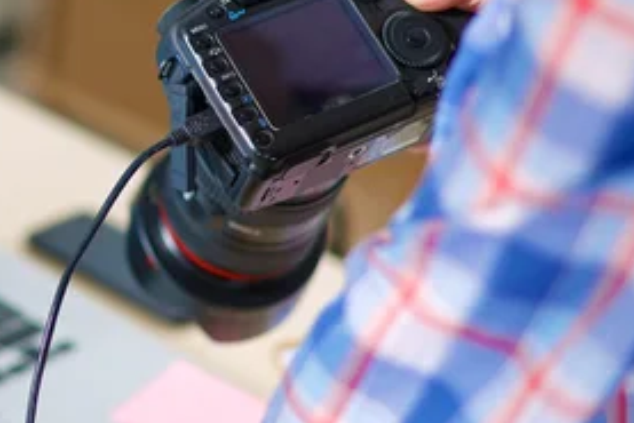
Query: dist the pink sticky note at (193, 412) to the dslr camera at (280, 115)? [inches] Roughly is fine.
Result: Roughly 11 in.
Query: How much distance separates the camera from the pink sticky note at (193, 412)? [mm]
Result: Approximately 1332 mm.
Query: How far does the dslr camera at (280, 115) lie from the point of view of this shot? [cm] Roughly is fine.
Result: It's 110 cm away.
